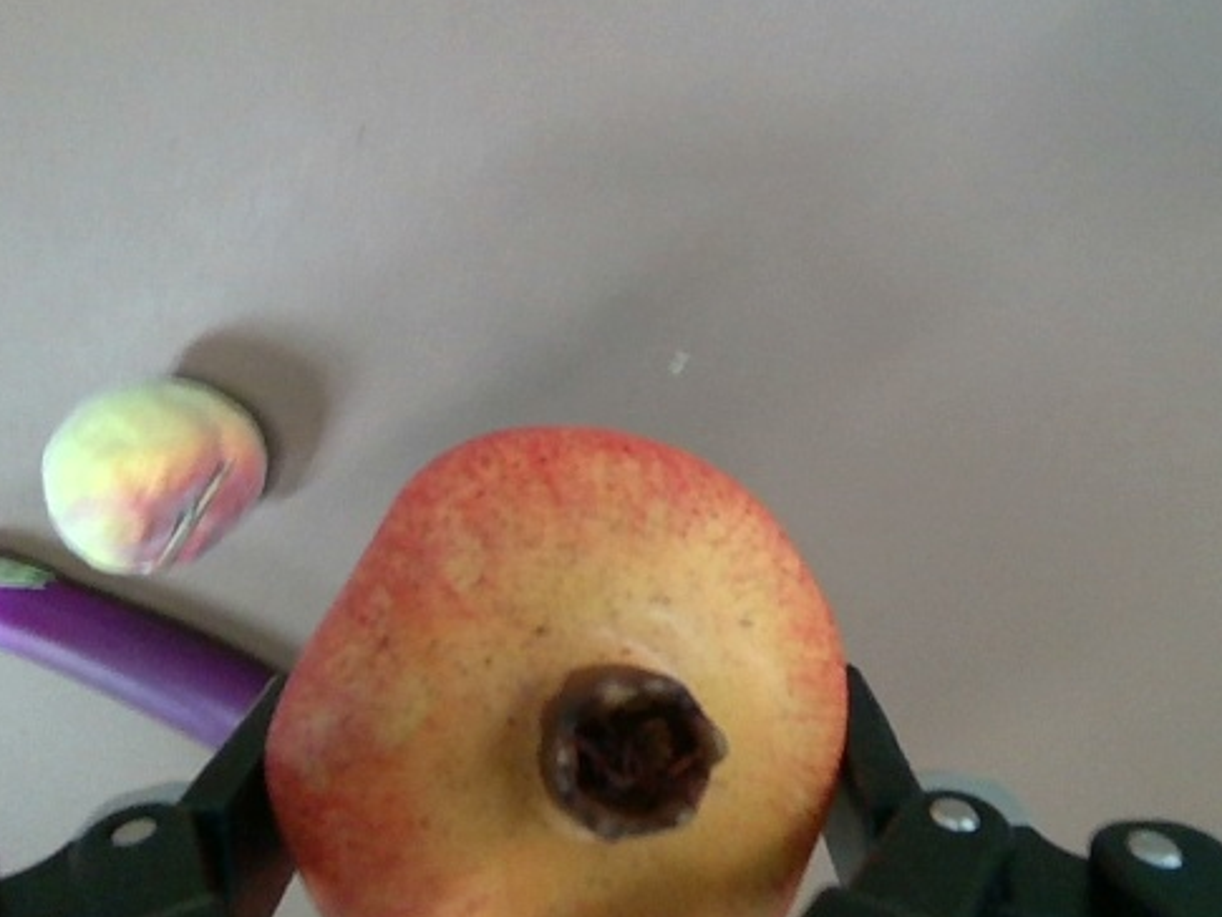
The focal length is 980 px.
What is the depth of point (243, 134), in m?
0.371
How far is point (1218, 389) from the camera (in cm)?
35.2
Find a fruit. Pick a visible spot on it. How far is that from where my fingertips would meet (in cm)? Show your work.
Where the fingertips would meet: at (569, 696), depth: about 16.4 cm
Fruit: at (578, 691), depth: about 10.4 cm
Ahead = object depth - fingertip depth = 10.4 - 16.4 = -6.0 cm
Right of the fingertips: about 0.5 cm
Down from the fingertips: about -2.2 cm
Distance = sqrt(ahead^2 + right^2 + down^2) = sqrt((-6.0)^2 + 0.5^2 + (-2.2)^2) = 6.4 cm
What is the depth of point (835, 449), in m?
0.381
